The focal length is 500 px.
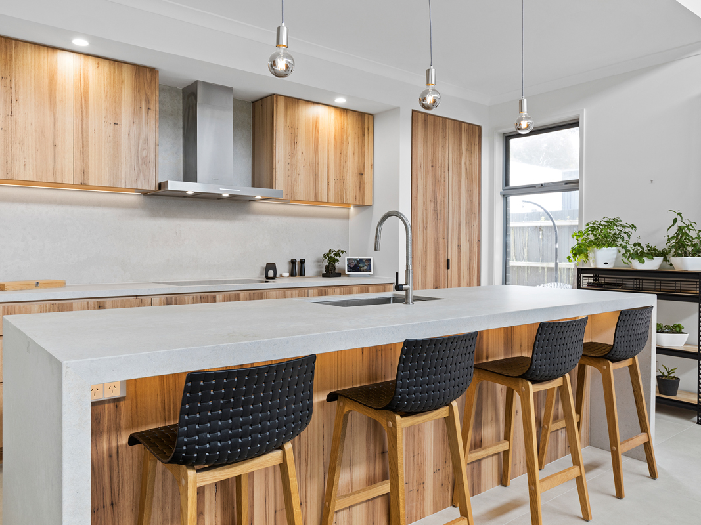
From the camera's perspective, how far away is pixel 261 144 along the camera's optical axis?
14.4 feet

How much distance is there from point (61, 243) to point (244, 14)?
6.80ft

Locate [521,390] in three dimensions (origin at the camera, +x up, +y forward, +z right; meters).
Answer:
(-0.54, 2.15, 0.72)

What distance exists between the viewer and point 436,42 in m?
3.89

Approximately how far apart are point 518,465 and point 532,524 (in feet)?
1.92

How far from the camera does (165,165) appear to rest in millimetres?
4052

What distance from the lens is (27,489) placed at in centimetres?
143

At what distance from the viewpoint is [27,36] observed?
9.92ft

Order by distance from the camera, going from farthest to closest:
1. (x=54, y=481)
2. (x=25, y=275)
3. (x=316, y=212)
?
1. (x=316, y=212)
2. (x=25, y=275)
3. (x=54, y=481)

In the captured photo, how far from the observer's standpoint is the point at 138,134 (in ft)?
11.6

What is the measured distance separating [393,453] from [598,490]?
147cm

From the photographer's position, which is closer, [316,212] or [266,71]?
[266,71]

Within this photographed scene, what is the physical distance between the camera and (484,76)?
469cm

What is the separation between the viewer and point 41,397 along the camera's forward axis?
1.27 metres

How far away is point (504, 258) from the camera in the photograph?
5498 millimetres

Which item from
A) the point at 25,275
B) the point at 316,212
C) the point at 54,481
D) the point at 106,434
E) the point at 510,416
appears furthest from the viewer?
the point at 316,212

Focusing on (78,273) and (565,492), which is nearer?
(565,492)

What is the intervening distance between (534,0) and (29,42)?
10.5 ft

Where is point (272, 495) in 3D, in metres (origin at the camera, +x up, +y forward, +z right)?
(-0.85, 1.83, -0.28)

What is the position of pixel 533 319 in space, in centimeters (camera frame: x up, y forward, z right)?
(-25, 224, 80)

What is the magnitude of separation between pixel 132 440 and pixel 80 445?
344 millimetres

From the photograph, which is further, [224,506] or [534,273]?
[534,273]

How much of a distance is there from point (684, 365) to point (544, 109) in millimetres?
2571
